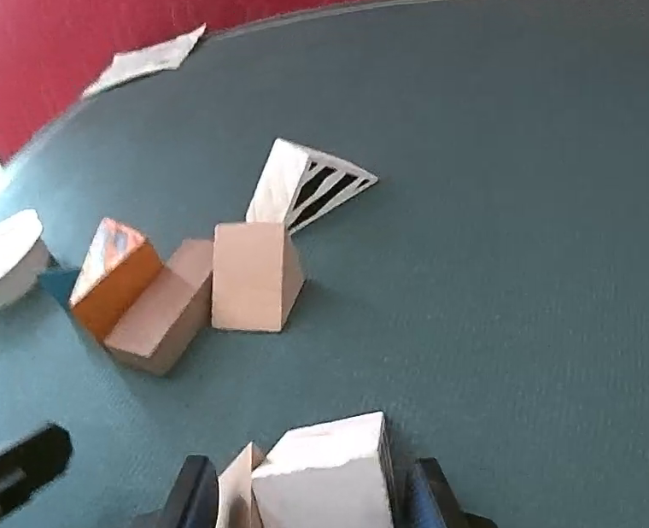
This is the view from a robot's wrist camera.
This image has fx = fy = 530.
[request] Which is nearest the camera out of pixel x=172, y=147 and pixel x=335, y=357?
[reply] pixel x=335, y=357
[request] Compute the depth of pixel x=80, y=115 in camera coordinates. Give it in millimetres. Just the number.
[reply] 498
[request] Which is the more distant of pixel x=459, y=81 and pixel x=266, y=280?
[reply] pixel x=459, y=81
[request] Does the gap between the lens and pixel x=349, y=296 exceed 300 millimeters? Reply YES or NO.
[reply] NO.
